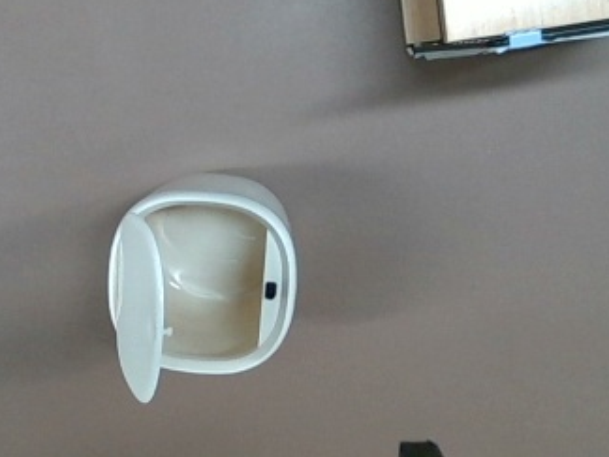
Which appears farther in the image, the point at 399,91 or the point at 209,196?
the point at 399,91

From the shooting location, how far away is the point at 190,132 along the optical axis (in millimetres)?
616

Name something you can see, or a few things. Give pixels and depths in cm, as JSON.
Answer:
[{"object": "trash can", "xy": [205, 279], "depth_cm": 60.8}]

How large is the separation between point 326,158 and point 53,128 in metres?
0.239

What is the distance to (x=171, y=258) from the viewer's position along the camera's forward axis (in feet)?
1.944

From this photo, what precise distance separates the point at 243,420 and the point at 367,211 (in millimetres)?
228

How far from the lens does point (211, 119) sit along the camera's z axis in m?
0.614

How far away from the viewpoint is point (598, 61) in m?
0.610

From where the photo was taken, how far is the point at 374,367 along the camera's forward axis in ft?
2.199

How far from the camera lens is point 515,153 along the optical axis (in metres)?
0.626

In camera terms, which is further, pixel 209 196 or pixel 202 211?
pixel 202 211

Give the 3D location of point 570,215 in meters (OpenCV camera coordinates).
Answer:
(0.225, -0.012, 0.640)

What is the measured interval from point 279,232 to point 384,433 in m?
0.271

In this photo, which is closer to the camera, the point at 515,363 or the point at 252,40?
the point at 252,40

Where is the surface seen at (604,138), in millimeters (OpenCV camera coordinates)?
(249, -76, 625)

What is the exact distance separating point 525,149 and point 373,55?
0.151 meters

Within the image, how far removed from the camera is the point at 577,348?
66.9cm

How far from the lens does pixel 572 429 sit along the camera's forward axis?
688mm
